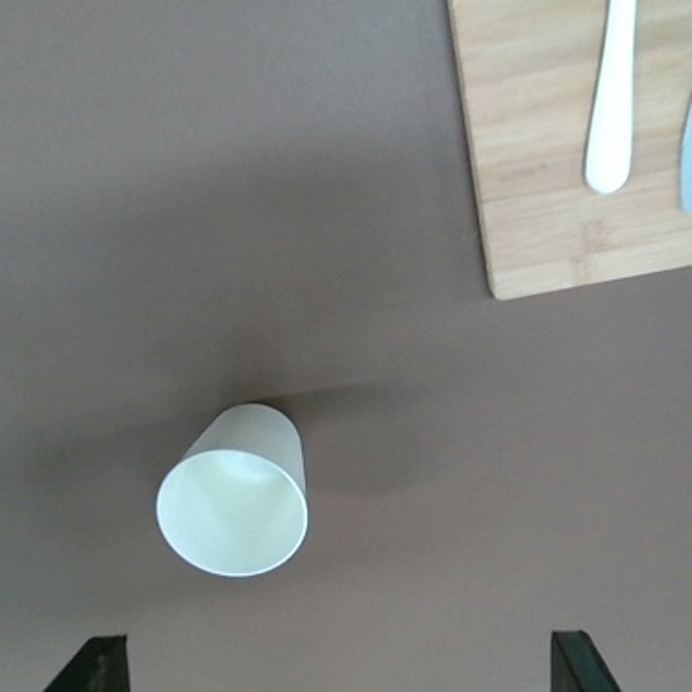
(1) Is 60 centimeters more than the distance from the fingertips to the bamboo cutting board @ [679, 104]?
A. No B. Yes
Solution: B
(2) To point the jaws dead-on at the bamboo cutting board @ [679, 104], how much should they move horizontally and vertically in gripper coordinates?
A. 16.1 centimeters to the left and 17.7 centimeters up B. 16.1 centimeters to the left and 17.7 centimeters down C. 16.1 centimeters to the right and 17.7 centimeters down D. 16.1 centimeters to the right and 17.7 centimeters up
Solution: D
